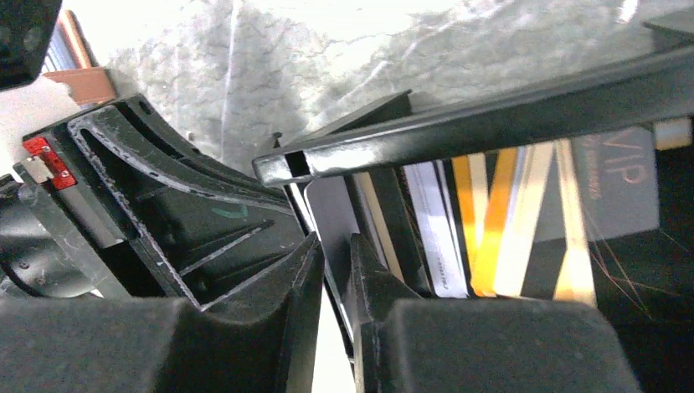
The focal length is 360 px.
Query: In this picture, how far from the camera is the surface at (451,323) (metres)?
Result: Roughly 0.032 metres
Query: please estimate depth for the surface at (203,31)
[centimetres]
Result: Roughly 19.4 centimetres
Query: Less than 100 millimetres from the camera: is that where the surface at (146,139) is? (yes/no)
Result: No
